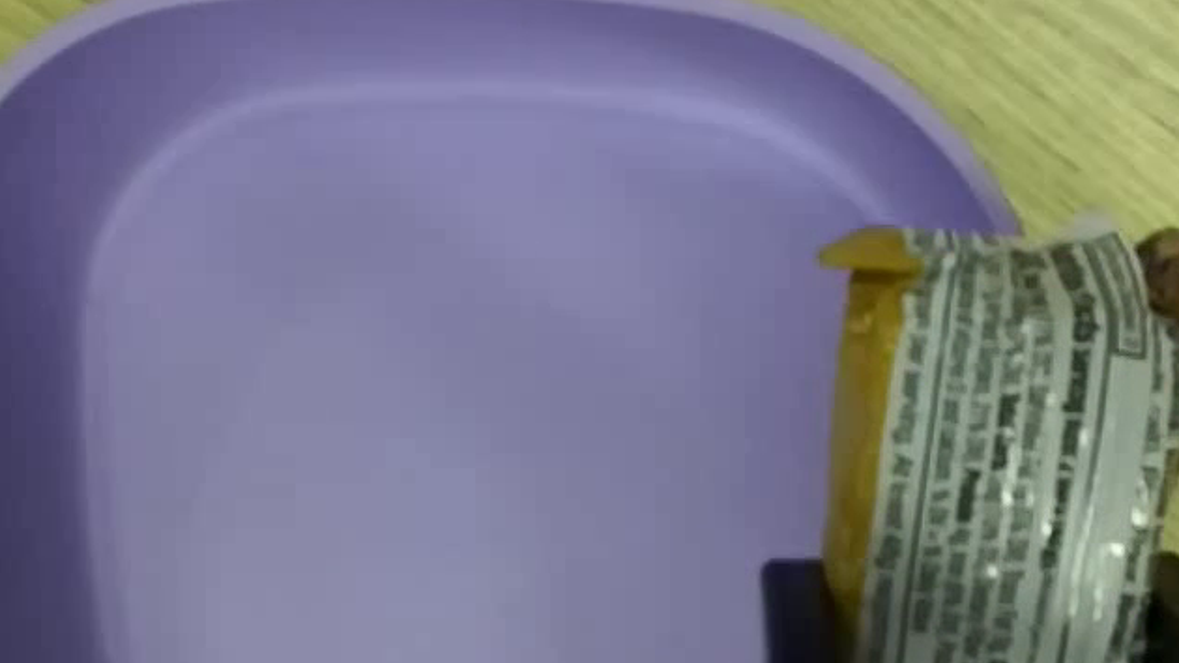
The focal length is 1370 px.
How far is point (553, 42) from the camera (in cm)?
21.3
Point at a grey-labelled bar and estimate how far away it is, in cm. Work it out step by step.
Location: (1013, 457)
Edge pixels: (828, 587), (1150, 585)
Apparent span = sqrt((1150 - 828)**2 + (587 - 585)**2) = 322 px
Real span ~ 3.6 cm
Distance from the camera = focal length * real span / apparent span = 1370 * 3.6 / 322 = 15.3 cm
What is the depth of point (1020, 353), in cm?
14.9
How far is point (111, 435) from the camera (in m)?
0.248
